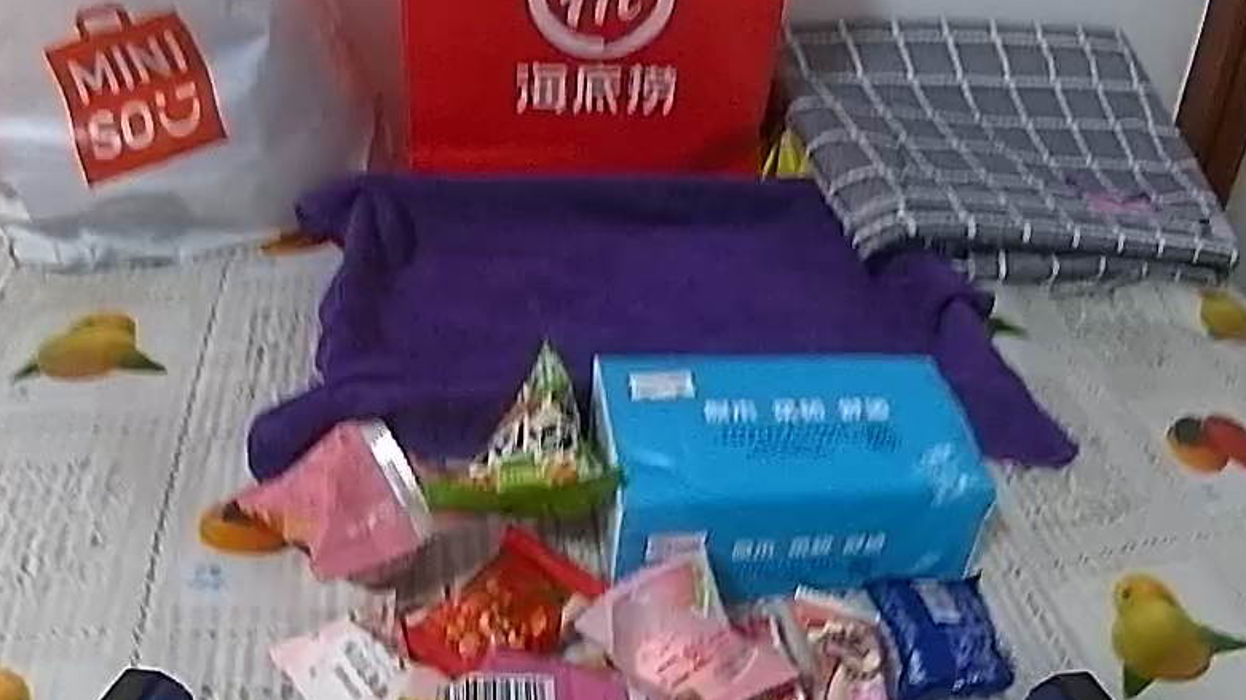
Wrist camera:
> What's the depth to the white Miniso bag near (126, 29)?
0.452 m
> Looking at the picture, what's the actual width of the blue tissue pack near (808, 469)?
0.098 m
